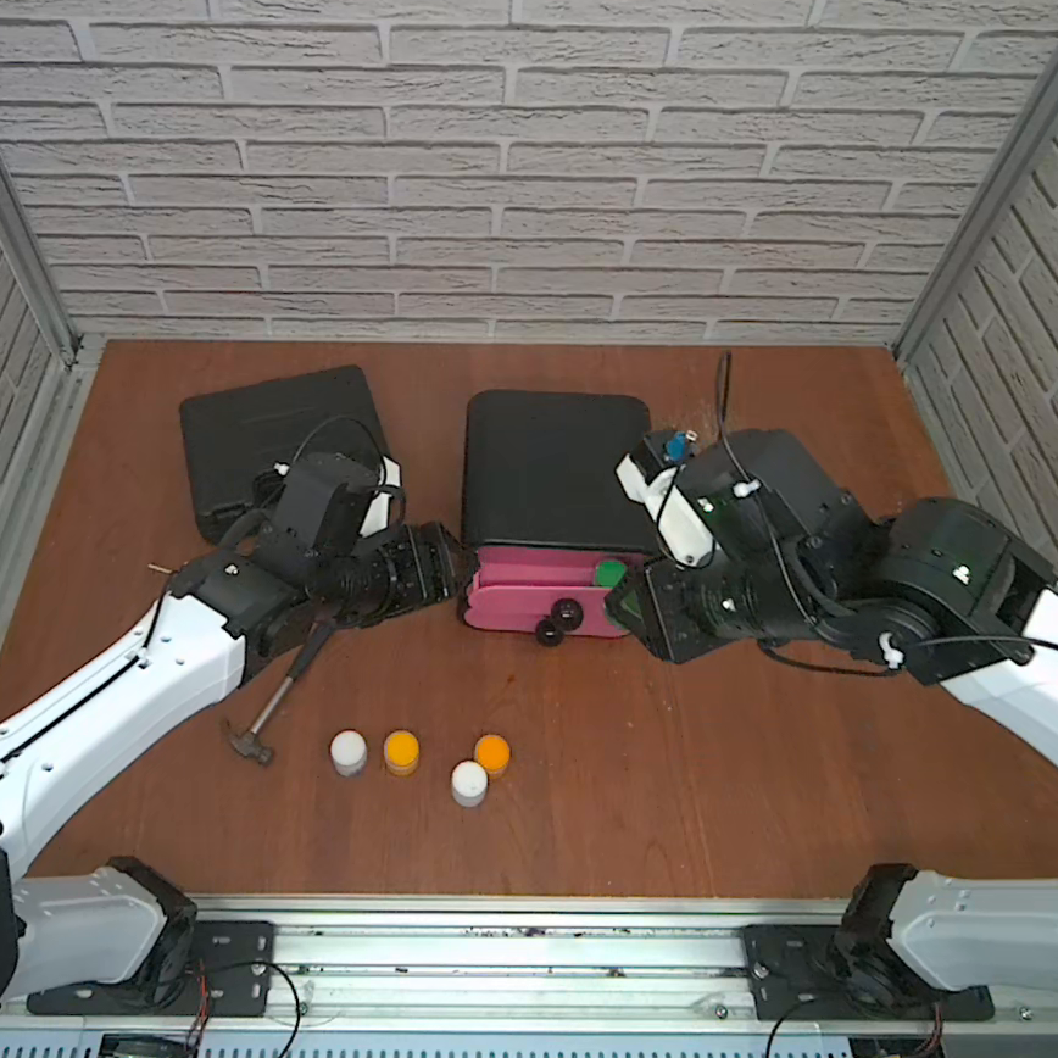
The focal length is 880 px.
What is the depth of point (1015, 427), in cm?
103.5
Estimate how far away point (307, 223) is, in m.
1.118
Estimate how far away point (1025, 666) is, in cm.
40.5
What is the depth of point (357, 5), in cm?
90.5
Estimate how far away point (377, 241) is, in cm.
114.1
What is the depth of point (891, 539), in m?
0.448
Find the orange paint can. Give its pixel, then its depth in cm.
(491, 751), 85.3 cm
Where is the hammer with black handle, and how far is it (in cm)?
(251, 744), 87.2 cm
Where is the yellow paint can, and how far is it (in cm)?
(401, 753), 84.9 cm
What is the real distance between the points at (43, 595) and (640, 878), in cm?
69.4
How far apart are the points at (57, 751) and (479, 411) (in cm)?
57.0
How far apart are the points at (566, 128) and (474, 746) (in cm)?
68.2
